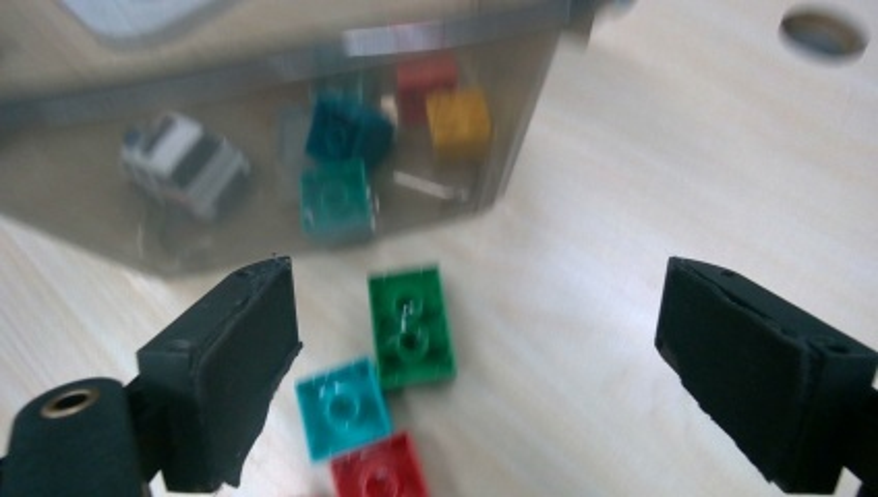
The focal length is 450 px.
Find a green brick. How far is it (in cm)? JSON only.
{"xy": [411, 322], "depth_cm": 18.9}
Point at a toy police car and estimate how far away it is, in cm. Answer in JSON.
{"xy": [185, 162], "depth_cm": 13.6}
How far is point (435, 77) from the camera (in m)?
0.13
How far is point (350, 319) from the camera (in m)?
0.21
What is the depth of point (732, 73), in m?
0.27
